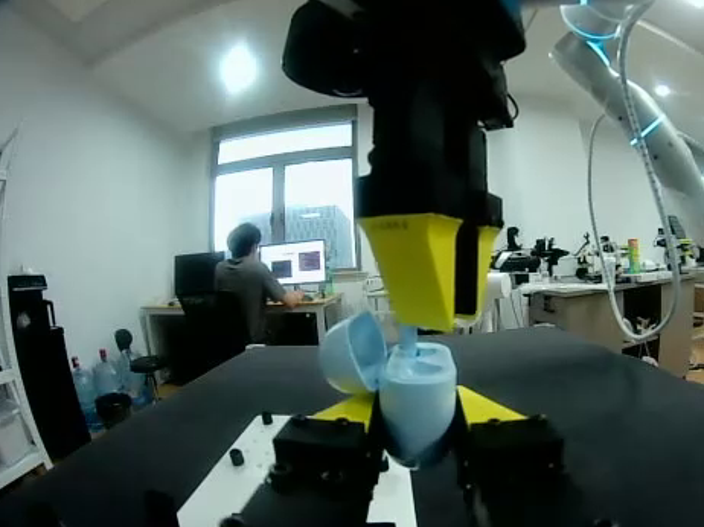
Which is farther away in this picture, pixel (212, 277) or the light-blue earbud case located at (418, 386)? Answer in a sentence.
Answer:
For pixel (212, 277) versus the light-blue earbud case located at (418, 386), the deeper object is pixel (212, 277).
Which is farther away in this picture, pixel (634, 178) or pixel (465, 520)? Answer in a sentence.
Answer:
For pixel (634, 178) versus pixel (465, 520), the deeper object is pixel (634, 178).
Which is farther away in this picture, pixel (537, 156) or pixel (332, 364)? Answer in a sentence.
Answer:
For pixel (537, 156) versus pixel (332, 364), the deeper object is pixel (537, 156).
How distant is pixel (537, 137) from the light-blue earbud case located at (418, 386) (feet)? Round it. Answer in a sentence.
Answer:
Measured point to point, the light-blue earbud case located at (418, 386) and pixel (537, 137) are 10 feet apart.
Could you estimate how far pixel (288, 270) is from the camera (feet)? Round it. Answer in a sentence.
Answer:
The range from the camera to pixel (288, 270) is 8 feet.
